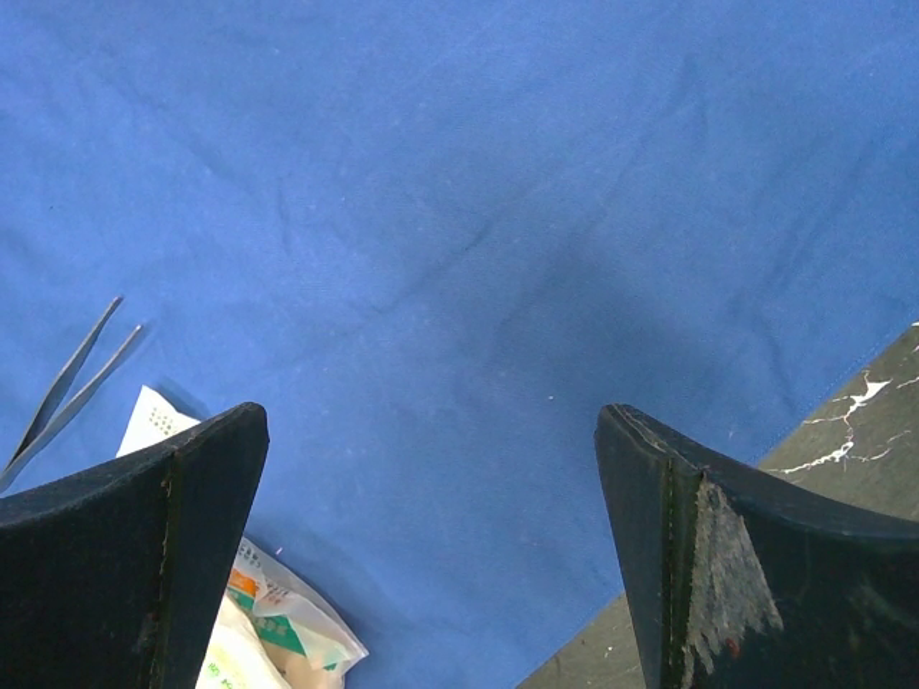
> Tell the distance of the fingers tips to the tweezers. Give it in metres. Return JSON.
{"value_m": 0.256}
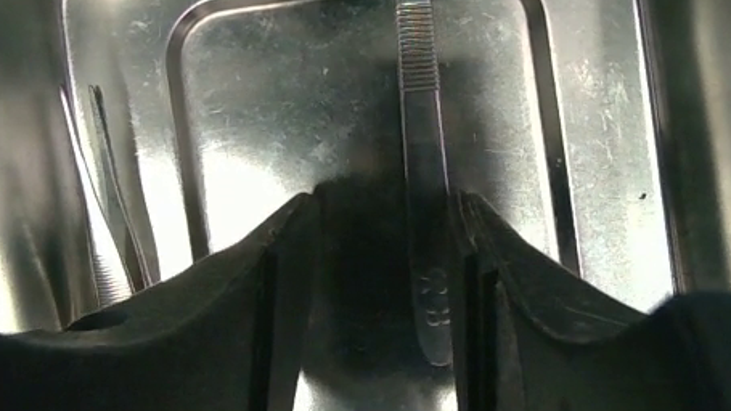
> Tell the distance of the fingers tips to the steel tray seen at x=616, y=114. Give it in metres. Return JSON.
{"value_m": 0.062}
